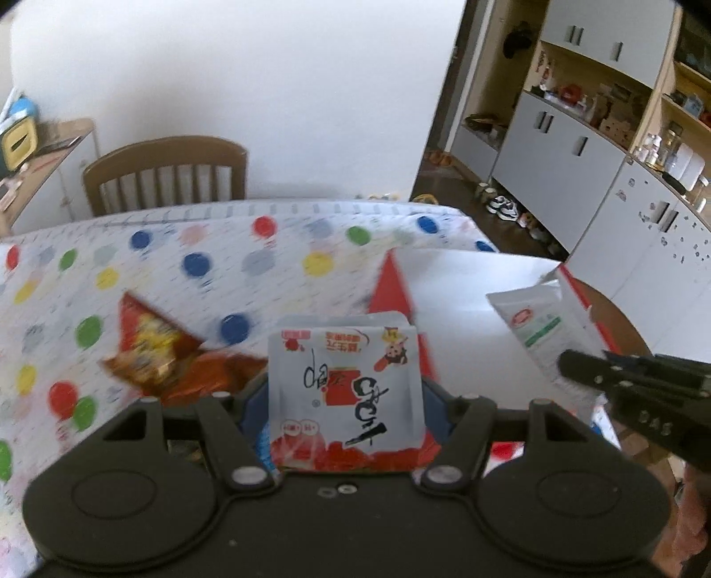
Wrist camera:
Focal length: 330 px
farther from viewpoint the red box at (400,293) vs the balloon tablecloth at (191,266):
the balloon tablecloth
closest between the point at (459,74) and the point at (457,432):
the point at (457,432)
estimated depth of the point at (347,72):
37.0 inches
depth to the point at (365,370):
5.6 inches
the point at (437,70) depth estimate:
38.8 inches
